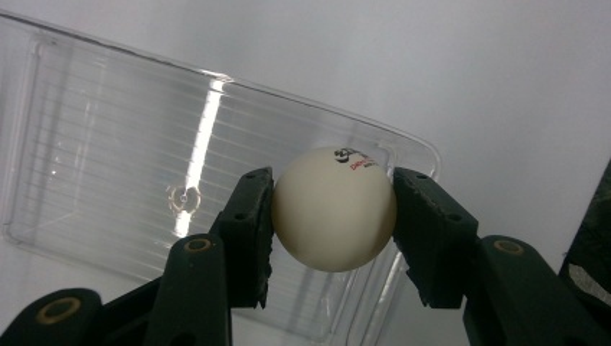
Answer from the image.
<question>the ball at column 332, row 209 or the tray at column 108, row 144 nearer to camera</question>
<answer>the ball</answer>
